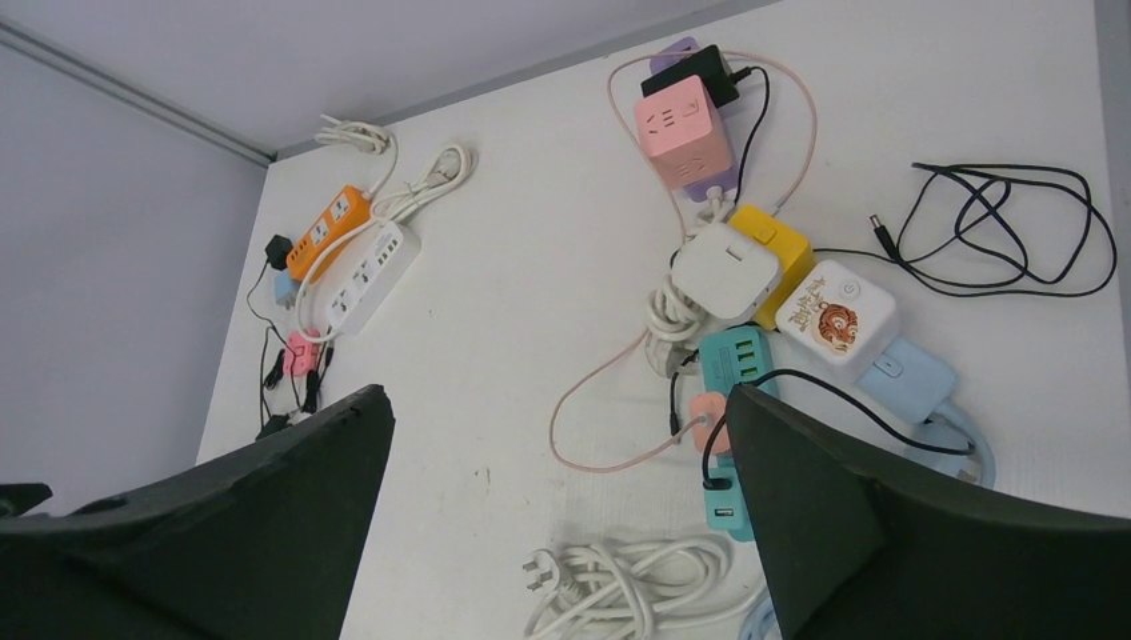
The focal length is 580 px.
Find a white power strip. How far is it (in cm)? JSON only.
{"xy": [379, 266], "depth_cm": 71.9}
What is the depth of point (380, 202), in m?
0.795
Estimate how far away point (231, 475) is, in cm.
8.5
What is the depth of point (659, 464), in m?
0.490
